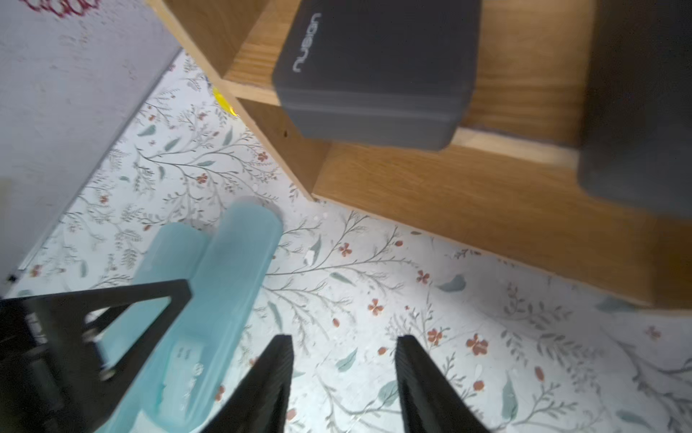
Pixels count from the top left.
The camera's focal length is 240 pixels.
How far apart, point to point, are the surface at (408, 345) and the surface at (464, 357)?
Looks like 17.2 centimetres.

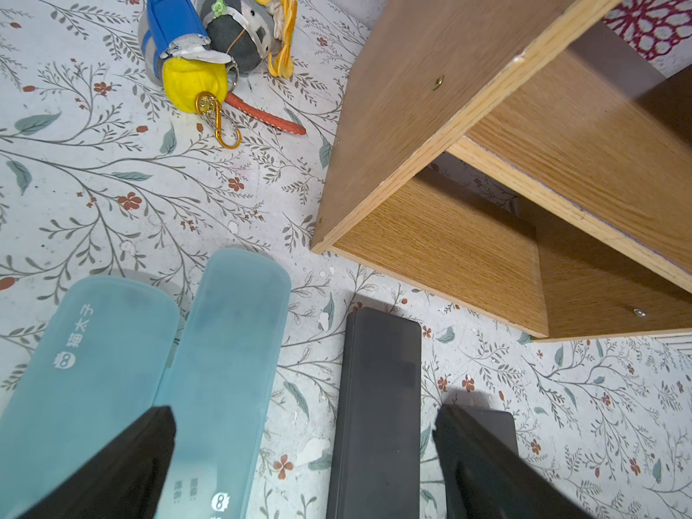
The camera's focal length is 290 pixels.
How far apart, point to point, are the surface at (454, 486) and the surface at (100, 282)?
Looks like 22.2 centimetres.

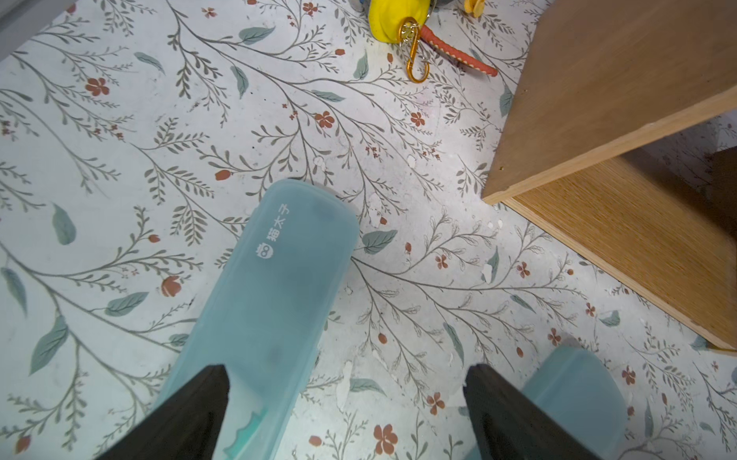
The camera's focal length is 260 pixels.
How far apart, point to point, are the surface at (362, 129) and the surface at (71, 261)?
Looks like 21.6 centimetres.

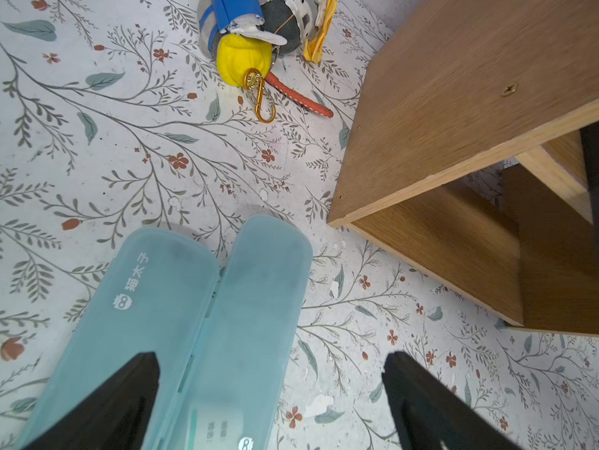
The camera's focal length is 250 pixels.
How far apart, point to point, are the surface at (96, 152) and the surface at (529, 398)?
Looks like 55.5 centimetres.

